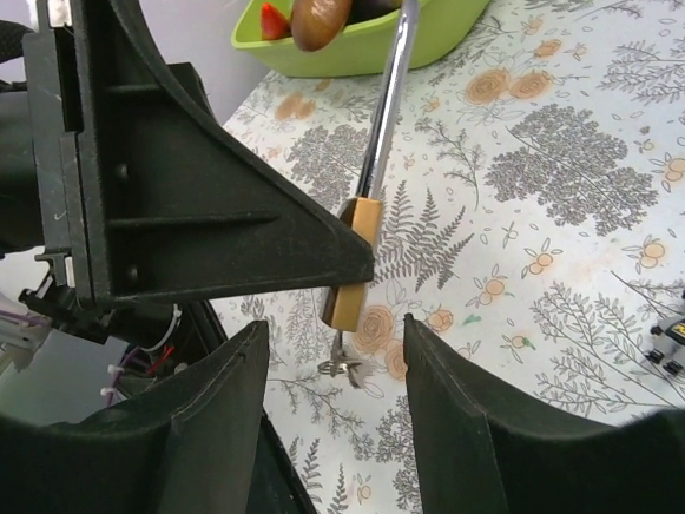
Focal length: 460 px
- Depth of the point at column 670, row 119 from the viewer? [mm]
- 301 mm
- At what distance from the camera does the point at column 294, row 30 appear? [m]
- 0.461 m
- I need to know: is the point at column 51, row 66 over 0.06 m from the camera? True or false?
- true
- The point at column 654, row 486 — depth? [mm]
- 36 mm
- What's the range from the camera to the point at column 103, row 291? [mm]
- 125 mm
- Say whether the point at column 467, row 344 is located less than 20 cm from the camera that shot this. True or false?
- false
